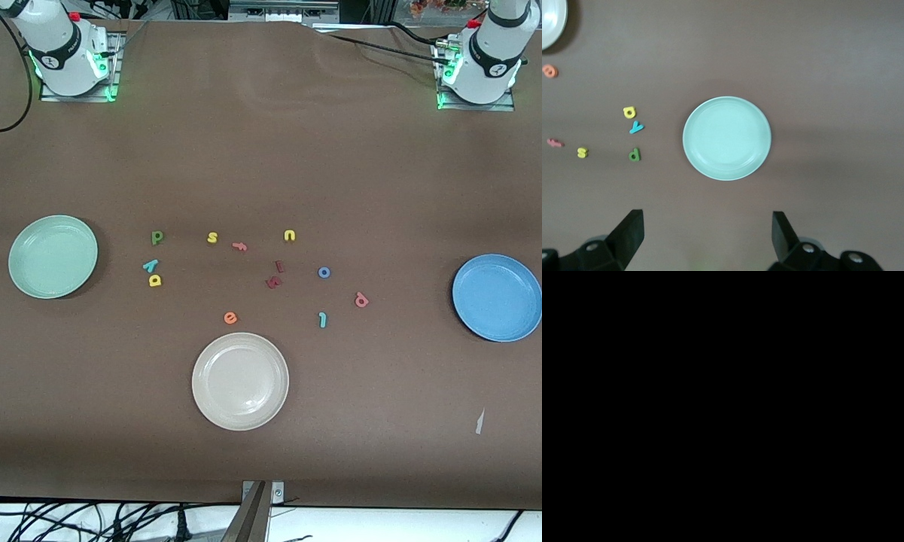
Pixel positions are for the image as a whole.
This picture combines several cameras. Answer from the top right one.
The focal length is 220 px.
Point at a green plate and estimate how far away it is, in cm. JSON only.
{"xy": [726, 138], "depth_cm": 51.5}
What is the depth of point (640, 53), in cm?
47.2
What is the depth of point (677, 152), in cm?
52.9
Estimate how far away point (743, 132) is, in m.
0.510
